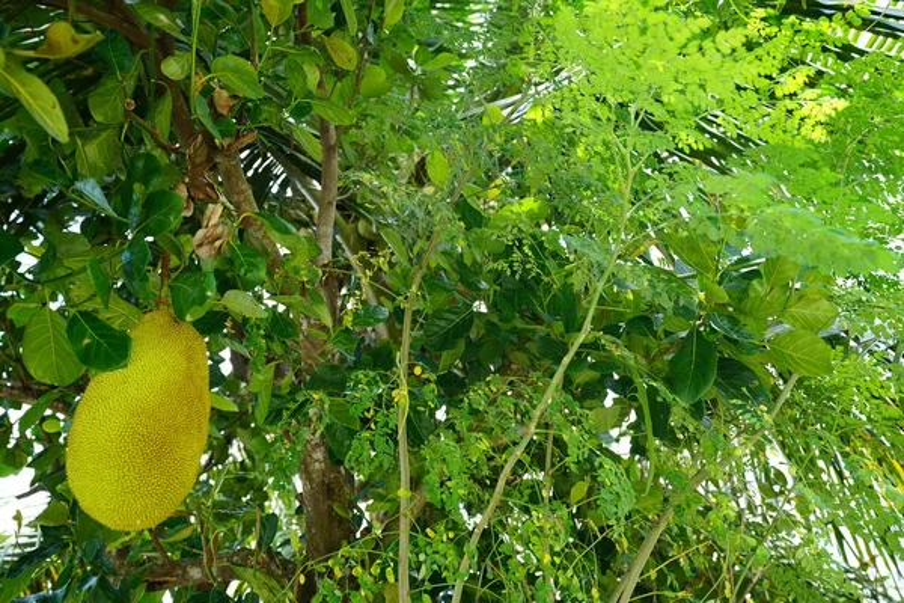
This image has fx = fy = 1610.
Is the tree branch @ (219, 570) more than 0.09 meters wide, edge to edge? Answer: no
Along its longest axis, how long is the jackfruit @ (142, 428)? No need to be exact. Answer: About 0.4 meters.
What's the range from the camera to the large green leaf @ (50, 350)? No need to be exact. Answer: It's about 2.8 meters away.
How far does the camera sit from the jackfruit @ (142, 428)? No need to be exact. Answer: 2.9 meters or so.
